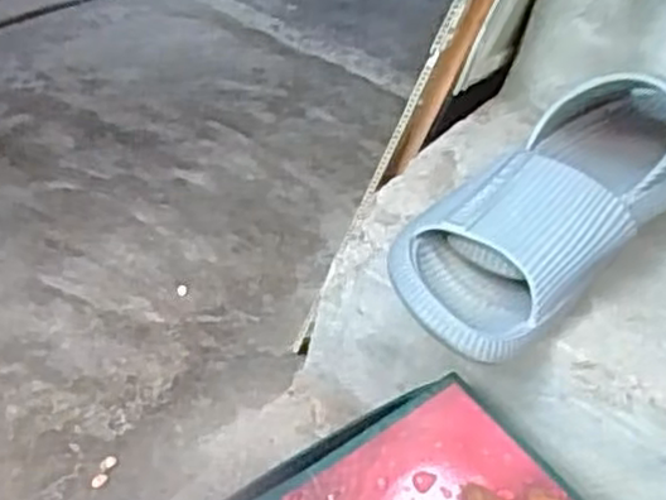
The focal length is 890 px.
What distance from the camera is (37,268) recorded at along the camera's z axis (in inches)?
41.82

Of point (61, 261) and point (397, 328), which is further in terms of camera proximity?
point (61, 261)

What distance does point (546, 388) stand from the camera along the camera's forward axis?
24.25 inches

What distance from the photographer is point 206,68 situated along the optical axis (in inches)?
59.24

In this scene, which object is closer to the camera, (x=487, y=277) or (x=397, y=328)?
(x=487, y=277)

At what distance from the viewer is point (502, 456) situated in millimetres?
585

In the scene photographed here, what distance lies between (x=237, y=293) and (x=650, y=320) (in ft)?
1.89

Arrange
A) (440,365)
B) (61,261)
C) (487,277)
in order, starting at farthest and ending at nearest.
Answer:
(61,261) → (440,365) → (487,277)

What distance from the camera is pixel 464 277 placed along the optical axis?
598mm

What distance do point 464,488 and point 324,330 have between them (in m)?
0.19

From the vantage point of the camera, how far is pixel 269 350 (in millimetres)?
1021

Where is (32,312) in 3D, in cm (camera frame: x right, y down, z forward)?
(-35.4, 7.3, 100.7)

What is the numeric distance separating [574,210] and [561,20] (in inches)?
9.04

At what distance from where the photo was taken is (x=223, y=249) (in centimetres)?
116.7

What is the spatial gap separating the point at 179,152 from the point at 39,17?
42.8 centimetres

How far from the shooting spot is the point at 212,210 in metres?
1.23

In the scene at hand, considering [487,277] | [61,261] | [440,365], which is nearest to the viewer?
[487,277]

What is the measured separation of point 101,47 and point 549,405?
116.5 cm

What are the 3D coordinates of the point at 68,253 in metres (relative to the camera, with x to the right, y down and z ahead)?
(-0.335, 0.003, 1.094)

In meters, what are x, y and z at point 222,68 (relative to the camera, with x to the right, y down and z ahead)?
(-0.190, -0.307, 1.521)

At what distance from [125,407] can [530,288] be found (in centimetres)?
51.0

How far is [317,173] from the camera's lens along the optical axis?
1.34 m
